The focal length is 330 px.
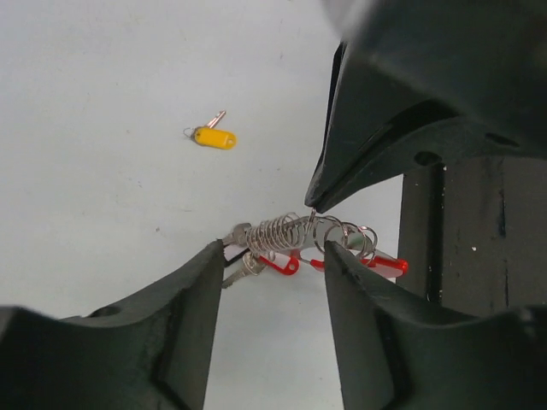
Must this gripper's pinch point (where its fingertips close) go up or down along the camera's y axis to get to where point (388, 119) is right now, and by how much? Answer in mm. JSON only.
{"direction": "up", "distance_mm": 45}

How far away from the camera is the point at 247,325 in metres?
0.315

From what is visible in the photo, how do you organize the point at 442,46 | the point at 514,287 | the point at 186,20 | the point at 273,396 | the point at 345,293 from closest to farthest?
1. the point at 442,46
2. the point at 345,293
3. the point at 273,396
4. the point at 514,287
5. the point at 186,20

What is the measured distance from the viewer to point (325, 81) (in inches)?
16.27

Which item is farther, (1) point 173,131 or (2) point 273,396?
(1) point 173,131

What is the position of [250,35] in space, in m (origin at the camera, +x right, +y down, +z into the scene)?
(-0.034, -0.231, 0.446)

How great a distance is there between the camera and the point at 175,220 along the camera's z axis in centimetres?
35.5

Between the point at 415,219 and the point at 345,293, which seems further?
the point at 415,219

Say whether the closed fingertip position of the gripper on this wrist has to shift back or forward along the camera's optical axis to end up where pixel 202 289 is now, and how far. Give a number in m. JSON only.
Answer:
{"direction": "back", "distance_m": 0.046}

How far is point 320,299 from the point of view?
1.052 ft

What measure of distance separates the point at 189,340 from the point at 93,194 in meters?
0.339

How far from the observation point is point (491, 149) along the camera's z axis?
0.094m

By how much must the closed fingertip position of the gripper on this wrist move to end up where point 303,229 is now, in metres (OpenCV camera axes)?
(0.018, -0.005, 0.050)

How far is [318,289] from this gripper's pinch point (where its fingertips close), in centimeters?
19.0

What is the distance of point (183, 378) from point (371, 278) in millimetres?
58

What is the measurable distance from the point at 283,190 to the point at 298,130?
0.079 m

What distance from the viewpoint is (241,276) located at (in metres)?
0.331

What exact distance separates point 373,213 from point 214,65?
274 millimetres

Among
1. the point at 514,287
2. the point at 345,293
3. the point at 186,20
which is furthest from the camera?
the point at 186,20

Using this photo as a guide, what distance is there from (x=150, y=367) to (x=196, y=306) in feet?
0.109

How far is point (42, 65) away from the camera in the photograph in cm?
44.1

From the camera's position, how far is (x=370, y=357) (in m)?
0.075

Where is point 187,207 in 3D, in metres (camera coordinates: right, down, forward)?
(-0.096, -0.001, 0.360)

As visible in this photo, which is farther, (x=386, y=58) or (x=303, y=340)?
(x=303, y=340)

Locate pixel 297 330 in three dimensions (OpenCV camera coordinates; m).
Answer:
(0.020, 0.115, 0.312)

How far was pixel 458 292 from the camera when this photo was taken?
31.6cm

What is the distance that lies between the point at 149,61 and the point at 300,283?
34.5 cm
